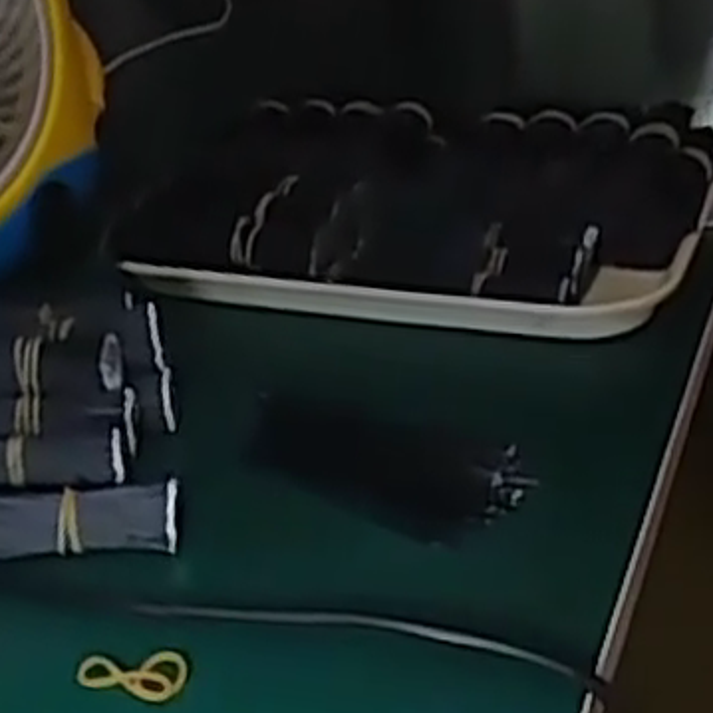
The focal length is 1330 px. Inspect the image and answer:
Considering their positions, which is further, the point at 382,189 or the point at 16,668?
the point at 382,189

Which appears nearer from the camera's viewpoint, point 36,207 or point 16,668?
point 16,668

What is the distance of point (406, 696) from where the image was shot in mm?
413

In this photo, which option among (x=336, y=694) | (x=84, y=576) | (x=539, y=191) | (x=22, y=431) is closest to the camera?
(x=336, y=694)

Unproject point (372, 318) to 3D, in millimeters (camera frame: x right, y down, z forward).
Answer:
(8, -19, 654)

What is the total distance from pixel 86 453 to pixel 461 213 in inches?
9.85

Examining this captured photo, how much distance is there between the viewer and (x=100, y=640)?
44.5cm

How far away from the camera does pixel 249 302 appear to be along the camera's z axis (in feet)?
2.20

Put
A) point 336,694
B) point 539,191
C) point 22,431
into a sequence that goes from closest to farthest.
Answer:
point 336,694
point 22,431
point 539,191

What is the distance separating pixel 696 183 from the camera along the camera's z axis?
702mm

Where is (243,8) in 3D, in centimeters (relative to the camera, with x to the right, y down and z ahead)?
(-11.4, -34.9, 132.3)

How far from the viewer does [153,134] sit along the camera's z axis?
745 mm

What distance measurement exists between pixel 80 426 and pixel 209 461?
54 mm

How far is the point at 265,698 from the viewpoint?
1.378 feet

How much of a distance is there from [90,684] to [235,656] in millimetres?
47

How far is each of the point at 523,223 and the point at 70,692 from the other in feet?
1.14

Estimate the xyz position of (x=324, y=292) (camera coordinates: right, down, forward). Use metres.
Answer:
(-0.015, -0.031, 0.645)

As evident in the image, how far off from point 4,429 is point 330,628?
179 mm

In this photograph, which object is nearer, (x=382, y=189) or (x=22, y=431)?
(x=22, y=431)

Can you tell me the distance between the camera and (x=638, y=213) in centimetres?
67.3

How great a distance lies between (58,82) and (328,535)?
33.8 centimetres

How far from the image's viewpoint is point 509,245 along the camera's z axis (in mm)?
677

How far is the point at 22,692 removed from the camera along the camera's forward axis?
43.1 centimetres
